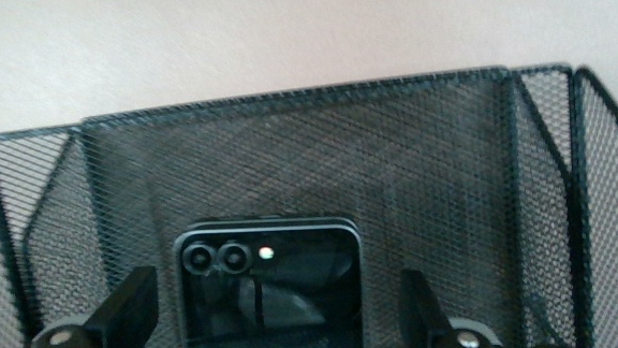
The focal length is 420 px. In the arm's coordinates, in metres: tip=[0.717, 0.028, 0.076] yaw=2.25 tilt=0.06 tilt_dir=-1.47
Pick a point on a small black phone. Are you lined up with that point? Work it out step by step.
Small black phone: at (268, 299)
Spot straight below the gripper: (282, 279)
Offset right in the picture ≈ -0.005 m
Offset up in the picture ≈ -0.003 m
Picture right, in the arm's axes = (cos(yaw), sin(yaw)) = (cos(2.25), sin(2.25)) = (-0.628, 0.778)
Picture up, in the arm's axes = (-sin(yaw), cos(yaw)) = (-0.778, -0.628)
Move = offset right · picture right + offset up · picture up = -0.005 · (-0.628, 0.778) + (-0.003) · (-0.778, -0.628) = (0.005, -0.002) m
Target = tip + move = (0.717, 0.028) + (0.005, -0.002) = (0.722, 0.026) m
Distance to move = √(0.005² + (-0.002)²) = 0.005 m
Lined up (within 0.02 m)? 0.005 < 0.02, so yes
